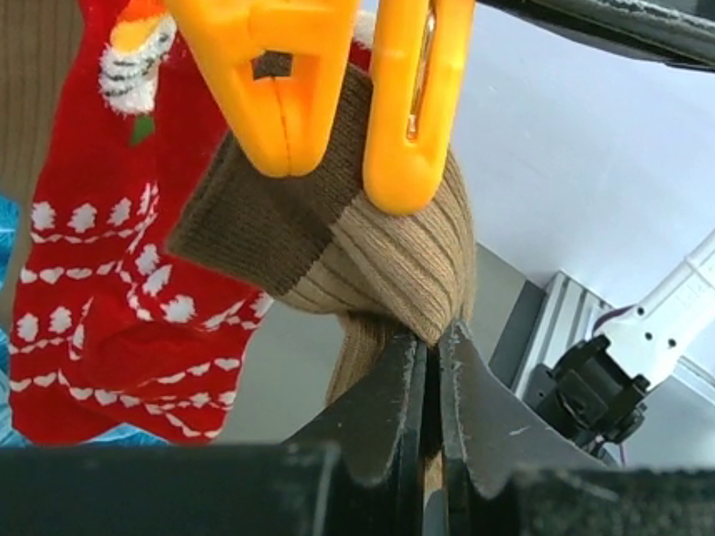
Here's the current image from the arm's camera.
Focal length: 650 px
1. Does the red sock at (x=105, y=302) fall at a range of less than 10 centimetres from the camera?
no
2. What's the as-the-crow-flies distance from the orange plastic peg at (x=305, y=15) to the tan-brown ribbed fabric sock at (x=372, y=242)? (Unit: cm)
4.3 centimetres
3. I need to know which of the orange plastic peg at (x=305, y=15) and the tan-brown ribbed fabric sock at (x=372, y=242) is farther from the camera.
the tan-brown ribbed fabric sock
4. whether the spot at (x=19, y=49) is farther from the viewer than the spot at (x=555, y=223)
no
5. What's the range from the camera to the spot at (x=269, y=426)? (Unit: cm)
54.0 centimetres
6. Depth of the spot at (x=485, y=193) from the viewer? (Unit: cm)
85.4 centimetres
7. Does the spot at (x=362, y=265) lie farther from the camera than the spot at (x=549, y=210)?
no
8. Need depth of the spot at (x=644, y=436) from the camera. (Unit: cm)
72.0 centimetres
